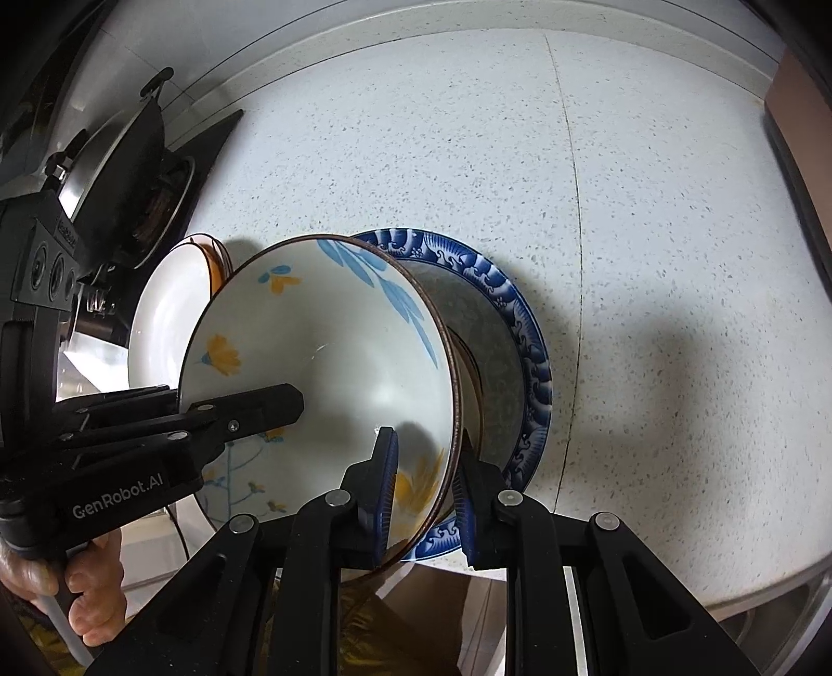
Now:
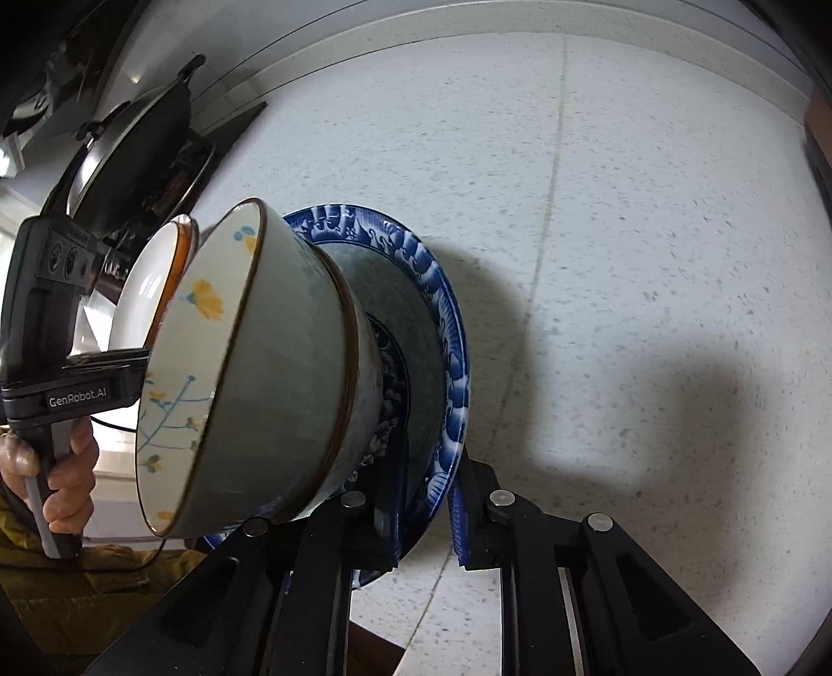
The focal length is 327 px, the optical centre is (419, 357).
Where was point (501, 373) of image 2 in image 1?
[571, 343]
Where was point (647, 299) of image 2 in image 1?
[659, 275]
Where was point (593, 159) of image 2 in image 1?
[603, 163]
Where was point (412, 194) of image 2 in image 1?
[458, 199]
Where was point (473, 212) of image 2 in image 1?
[519, 216]
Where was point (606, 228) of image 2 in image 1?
[623, 222]
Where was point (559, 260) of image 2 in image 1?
[595, 252]
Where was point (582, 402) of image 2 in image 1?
[629, 355]
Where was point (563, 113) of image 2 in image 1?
[568, 118]
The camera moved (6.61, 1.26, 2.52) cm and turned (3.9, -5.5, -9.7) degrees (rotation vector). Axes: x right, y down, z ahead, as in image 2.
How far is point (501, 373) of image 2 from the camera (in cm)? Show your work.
Same point in image 1: (571, 343)
Lens distortion: too large to triangulate
Estimated depth: about 13.6 cm
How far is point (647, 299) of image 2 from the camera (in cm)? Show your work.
Same point in image 1: (659, 275)
Lens distortion: too large to triangulate
Estimated depth: about 11.8 cm
